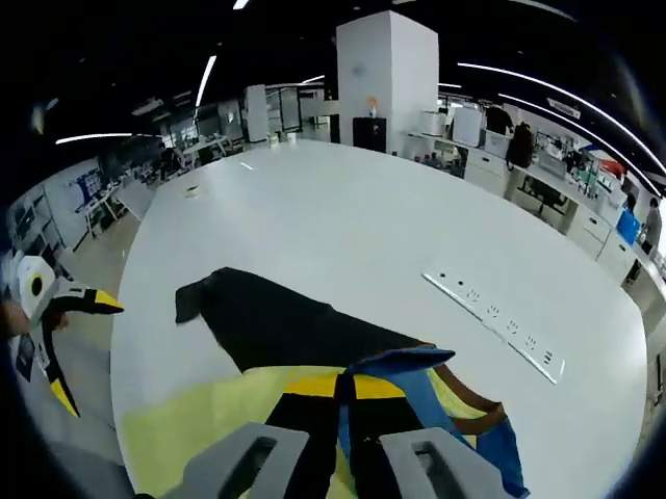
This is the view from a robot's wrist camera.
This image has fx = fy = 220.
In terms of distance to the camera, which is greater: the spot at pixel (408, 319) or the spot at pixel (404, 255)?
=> The spot at pixel (404, 255).
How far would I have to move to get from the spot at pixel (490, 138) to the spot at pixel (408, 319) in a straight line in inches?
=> 84.9 inches.
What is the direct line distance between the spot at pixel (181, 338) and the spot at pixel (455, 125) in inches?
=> 97.2 inches.
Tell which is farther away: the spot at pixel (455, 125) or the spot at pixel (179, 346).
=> The spot at pixel (455, 125).
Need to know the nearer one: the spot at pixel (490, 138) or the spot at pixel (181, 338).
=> The spot at pixel (181, 338).
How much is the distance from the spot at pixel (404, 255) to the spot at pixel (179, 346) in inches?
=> 15.8 inches.
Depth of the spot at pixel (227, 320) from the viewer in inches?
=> 11.2 inches.
